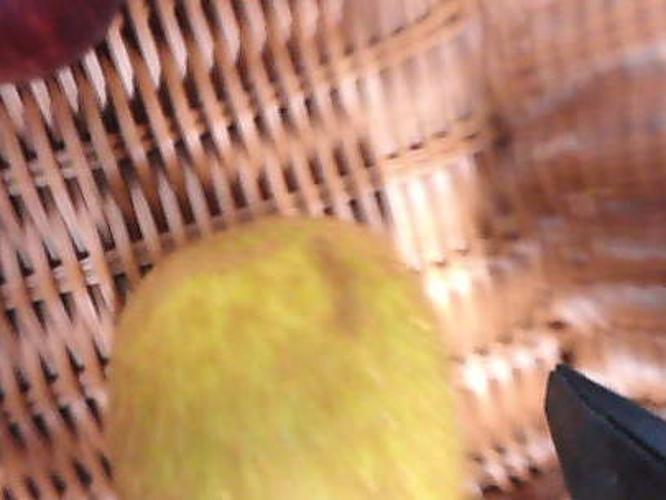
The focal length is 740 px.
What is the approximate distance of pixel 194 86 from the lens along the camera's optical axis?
14.0 cm

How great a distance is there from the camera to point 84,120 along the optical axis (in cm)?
13.8

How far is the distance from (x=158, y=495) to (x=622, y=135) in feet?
0.293

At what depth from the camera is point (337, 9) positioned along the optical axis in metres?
0.141

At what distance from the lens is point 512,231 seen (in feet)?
0.500

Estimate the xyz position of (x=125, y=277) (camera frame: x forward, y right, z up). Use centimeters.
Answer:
(14.5, -4.1, -0.5)

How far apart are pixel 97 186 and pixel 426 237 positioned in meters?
0.066

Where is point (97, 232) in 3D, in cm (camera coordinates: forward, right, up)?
(14.2, -4.6, 0.3)

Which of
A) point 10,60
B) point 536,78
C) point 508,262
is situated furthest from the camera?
point 508,262

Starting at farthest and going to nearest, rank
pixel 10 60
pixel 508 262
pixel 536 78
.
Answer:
pixel 508 262, pixel 536 78, pixel 10 60

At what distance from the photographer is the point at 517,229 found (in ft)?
0.498

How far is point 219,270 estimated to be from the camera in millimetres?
106

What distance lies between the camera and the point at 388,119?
0.479 feet

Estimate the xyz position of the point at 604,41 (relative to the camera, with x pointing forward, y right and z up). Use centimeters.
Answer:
(11.8, 4.2, 3.2)

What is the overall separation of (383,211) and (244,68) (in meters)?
0.039

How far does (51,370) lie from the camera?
146 mm

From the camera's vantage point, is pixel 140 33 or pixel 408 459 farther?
pixel 140 33

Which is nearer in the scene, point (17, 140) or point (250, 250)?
point (250, 250)

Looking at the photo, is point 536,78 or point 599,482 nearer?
point 599,482

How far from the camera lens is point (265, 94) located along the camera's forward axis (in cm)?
14.2

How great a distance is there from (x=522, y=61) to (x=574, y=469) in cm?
6.8

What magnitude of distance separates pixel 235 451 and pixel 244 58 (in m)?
0.074

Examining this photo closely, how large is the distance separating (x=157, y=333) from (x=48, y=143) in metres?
0.054
